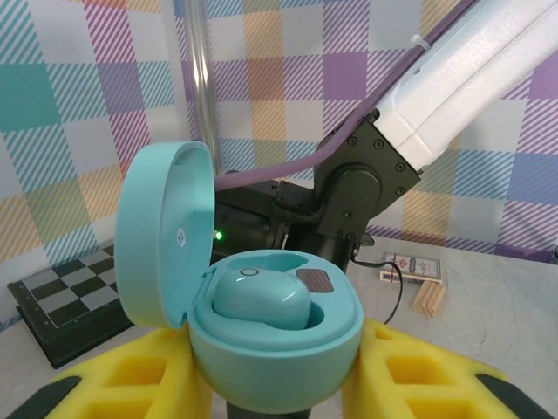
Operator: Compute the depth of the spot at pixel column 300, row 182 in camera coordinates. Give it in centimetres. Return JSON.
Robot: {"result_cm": 80.2}
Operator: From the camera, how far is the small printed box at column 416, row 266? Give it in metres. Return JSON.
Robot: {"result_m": 0.534}
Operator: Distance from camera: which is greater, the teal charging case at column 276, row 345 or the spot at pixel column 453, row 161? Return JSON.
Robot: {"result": "spot at pixel column 453, row 161"}
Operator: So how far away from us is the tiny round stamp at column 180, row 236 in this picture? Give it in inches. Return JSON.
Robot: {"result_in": 3.4}
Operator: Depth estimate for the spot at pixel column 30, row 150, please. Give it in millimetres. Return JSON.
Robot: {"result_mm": 508}
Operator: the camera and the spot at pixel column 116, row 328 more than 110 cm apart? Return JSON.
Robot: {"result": false}
